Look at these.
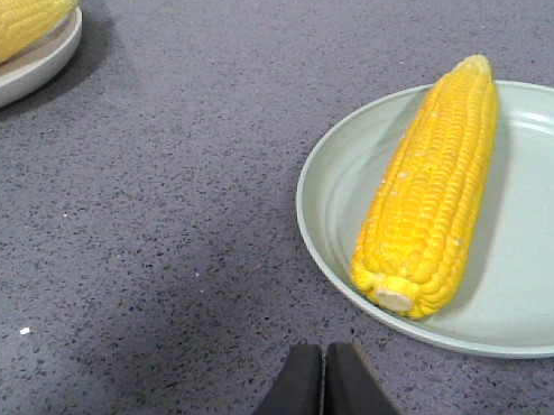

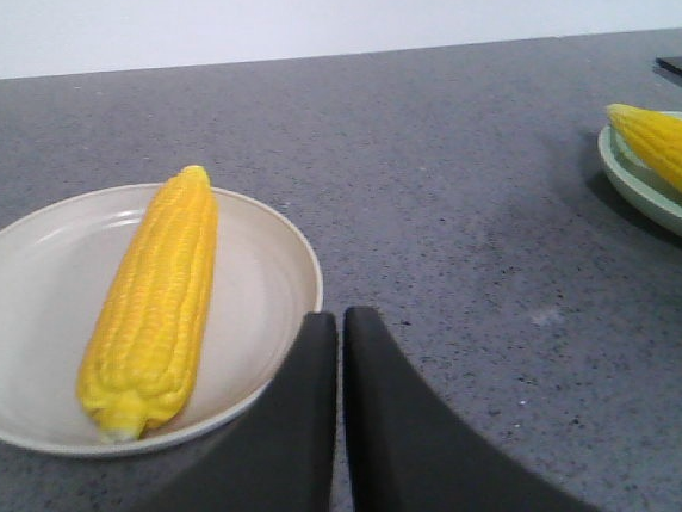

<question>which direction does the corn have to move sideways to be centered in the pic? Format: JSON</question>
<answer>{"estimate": "right"}</answer>
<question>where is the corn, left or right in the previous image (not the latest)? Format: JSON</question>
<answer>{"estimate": "right"}</answer>
